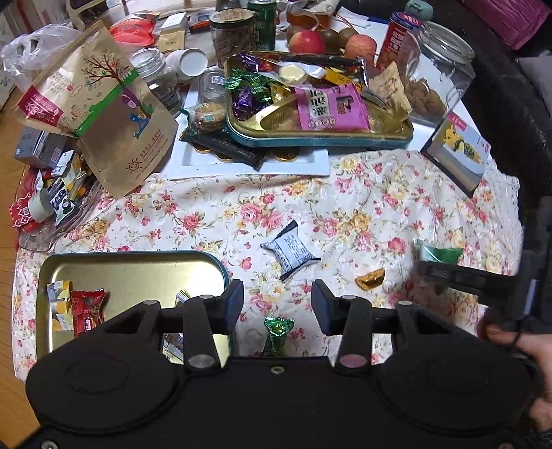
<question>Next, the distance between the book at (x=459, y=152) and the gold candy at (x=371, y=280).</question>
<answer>11.4 inches.</answer>
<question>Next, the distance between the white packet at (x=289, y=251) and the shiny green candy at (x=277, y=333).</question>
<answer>3.8 inches.</answer>
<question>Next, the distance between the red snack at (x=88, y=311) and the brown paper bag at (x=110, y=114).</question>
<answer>10.2 inches.</answer>
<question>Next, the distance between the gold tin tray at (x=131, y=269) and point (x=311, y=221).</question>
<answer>10.0 inches.</answer>
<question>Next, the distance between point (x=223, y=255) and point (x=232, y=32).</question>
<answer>14.9 inches.</answer>
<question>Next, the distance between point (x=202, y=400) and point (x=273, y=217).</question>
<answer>11.7 inches.</answer>
